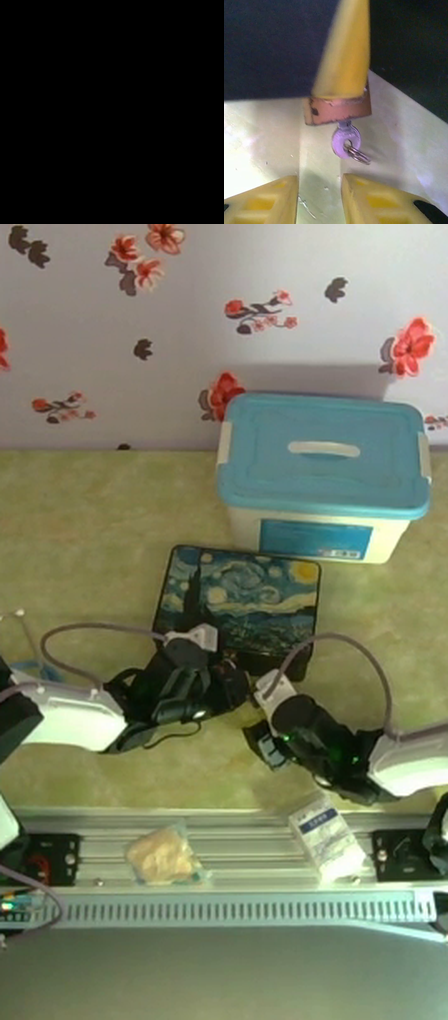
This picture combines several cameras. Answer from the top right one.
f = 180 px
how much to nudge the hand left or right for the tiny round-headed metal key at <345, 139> 1.3 centimetres right.
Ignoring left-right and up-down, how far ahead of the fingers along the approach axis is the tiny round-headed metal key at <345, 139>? 1.2 centimetres.
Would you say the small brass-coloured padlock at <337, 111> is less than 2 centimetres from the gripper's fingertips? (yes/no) No.
